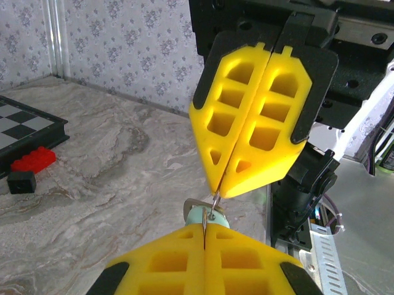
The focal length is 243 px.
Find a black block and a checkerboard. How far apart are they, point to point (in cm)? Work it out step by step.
Black block: at (21, 181), depth ≈ 37.2 cm
Checkerboard: at (24, 123), depth ≈ 46.8 cm
Difference across the image ≈ 12.1 cm
Depth difference = 46.8 - 37.2 = 9.6 cm
Total distance = sqrt(difference across the image^2 + depth difference^2) = sqrt(12.1^2 + 9.6^2) = 15.4 cm
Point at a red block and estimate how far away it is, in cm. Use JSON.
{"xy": [34, 158], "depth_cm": 42.2}
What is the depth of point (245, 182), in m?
0.098
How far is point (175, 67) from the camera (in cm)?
73.8
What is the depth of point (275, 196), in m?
0.472
